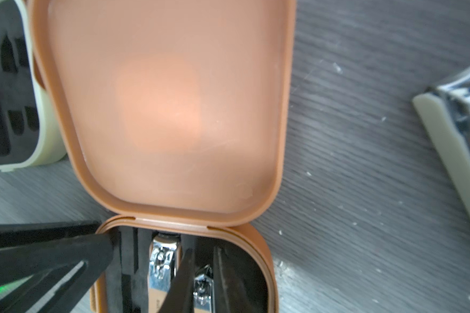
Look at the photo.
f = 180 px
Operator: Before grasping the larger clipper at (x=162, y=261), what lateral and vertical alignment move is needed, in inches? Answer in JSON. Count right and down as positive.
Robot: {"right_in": -1.1, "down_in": 0.1}
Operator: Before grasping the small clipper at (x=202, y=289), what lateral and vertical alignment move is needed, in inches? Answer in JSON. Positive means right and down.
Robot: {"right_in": -0.2, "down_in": 0.5}
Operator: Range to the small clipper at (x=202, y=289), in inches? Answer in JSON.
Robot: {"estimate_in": 3.7}
